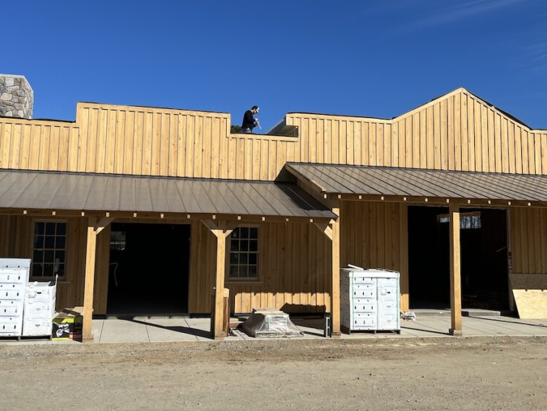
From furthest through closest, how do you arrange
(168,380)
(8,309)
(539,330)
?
(539,330), (8,309), (168,380)

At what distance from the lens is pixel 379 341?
11.0 meters

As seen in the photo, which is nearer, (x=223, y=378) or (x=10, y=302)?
(x=223, y=378)

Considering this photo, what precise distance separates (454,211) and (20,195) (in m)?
8.88

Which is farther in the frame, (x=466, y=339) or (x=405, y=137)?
(x=405, y=137)

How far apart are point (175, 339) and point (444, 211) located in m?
12.0

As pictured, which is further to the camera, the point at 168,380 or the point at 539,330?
the point at 539,330

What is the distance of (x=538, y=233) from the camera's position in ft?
48.8

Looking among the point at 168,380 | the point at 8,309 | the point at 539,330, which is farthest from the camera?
the point at 539,330

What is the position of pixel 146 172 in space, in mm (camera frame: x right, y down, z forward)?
(-2970, -767, 12538)

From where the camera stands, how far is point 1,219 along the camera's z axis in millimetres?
11628

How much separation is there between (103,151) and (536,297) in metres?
11.6

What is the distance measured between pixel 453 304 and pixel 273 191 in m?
4.58

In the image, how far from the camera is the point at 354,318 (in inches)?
450

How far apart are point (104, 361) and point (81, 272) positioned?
3496 mm

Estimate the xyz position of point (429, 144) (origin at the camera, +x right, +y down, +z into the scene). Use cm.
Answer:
(410, -161, 1438)

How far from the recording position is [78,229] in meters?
12.1

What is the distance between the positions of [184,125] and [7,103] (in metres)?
4.70

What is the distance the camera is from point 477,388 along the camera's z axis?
7789mm

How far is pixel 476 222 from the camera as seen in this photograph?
72.9ft

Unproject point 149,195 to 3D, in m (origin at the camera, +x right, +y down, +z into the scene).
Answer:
(-2.54, -0.21, 11.05)

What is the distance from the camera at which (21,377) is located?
25.9ft

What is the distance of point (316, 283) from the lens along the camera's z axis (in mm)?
13383
